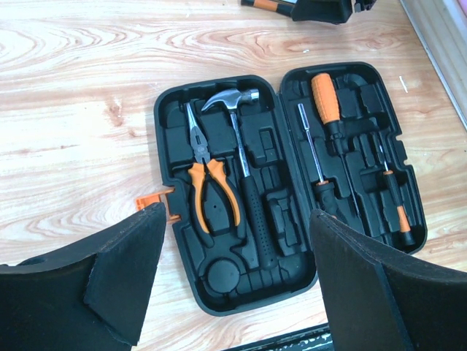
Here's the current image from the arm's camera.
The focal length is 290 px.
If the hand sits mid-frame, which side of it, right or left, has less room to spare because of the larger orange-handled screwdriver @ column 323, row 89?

Right.

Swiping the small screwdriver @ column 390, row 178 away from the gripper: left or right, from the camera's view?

Right.

